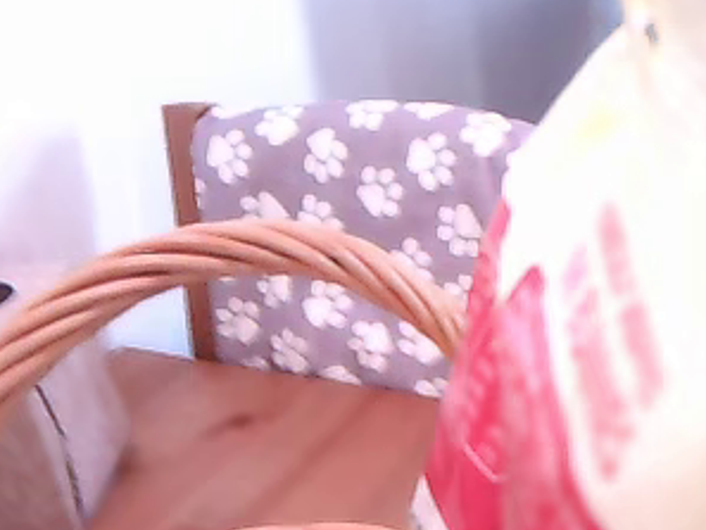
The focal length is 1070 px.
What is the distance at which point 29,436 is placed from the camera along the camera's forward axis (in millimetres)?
591

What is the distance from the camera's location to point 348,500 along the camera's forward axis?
0.607 meters

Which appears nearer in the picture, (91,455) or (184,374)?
(91,455)

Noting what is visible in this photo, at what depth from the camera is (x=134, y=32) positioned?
816 millimetres

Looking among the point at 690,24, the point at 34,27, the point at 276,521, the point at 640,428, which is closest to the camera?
the point at 640,428

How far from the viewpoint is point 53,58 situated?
76.0 cm

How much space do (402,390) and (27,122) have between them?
0.294m

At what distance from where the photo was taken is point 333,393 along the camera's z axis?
720 millimetres

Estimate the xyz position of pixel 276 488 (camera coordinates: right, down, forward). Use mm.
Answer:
(-44, 130, 629)

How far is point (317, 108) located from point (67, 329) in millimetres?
476

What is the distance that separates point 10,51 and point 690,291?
0.702 m

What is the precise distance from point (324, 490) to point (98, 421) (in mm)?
137

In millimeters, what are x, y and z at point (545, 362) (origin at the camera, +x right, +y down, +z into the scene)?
(17, 8, 92)

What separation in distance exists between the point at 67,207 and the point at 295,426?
9.08 inches

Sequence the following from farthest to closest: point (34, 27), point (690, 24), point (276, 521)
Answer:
point (34, 27)
point (276, 521)
point (690, 24)

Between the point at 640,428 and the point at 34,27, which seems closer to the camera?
the point at 640,428

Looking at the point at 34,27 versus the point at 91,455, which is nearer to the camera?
the point at 91,455

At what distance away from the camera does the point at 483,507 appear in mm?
139

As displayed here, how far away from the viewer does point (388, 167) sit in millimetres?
682

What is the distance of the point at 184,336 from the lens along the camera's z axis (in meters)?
0.829

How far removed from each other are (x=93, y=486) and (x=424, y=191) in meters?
0.258

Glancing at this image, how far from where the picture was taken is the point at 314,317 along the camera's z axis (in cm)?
73.6

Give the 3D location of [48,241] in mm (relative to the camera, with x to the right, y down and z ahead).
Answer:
(-202, -14, 777)
